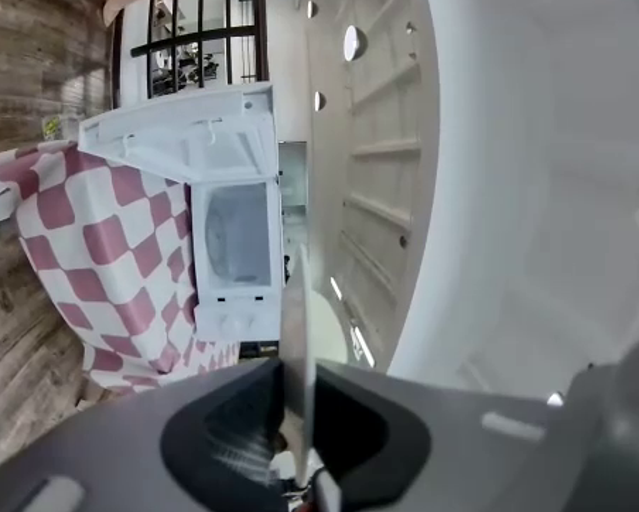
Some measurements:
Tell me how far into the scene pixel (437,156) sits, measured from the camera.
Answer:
144.7 centimeters
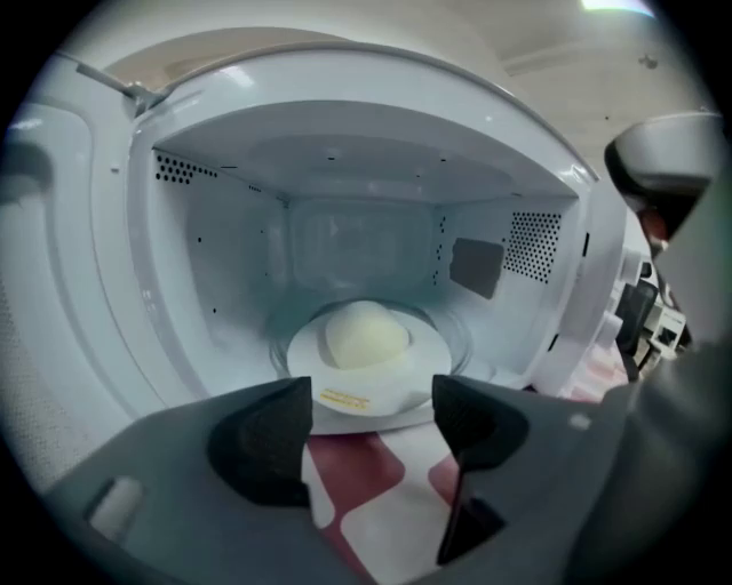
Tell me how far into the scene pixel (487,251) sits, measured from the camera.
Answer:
20.3 centimeters
